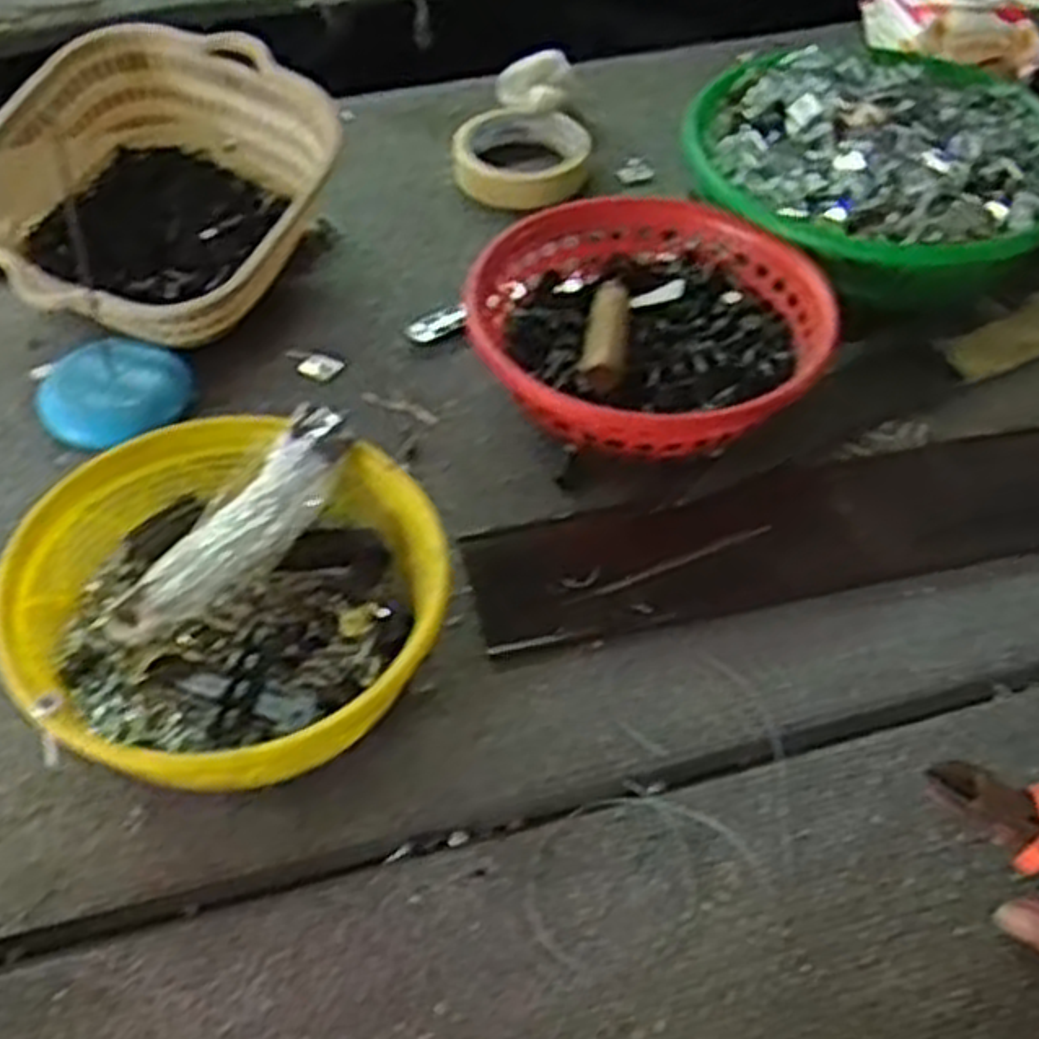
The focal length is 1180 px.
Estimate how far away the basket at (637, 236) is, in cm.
64.7
